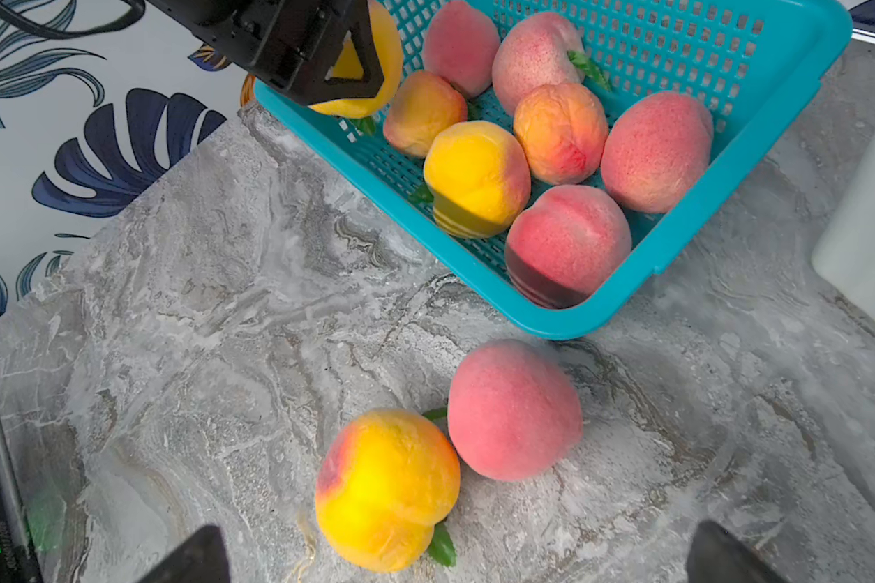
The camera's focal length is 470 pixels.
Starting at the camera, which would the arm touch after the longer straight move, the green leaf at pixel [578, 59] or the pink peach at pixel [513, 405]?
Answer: the green leaf
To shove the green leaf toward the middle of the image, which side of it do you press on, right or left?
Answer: right
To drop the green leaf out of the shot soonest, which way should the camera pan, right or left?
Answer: left
